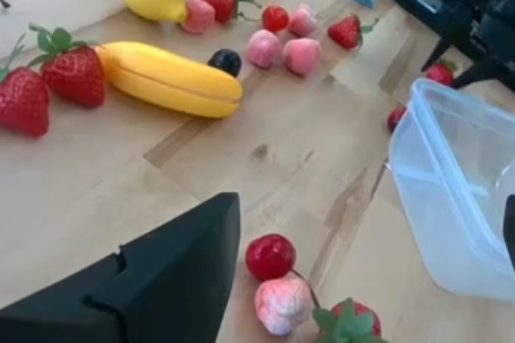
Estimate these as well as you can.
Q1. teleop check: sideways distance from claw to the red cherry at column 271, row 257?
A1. Estimate: 4.6 cm left.

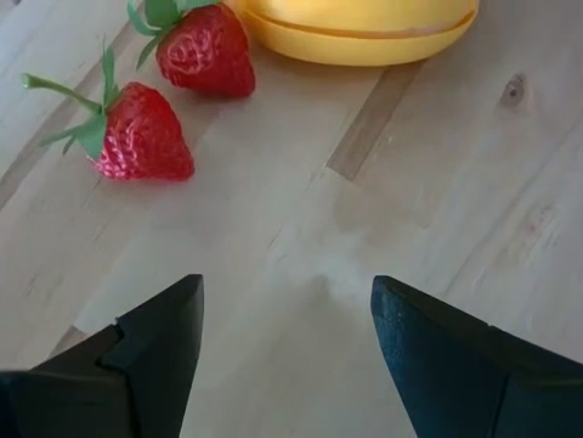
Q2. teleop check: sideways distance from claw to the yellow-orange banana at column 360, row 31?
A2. Estimate: 2.4 cm right.

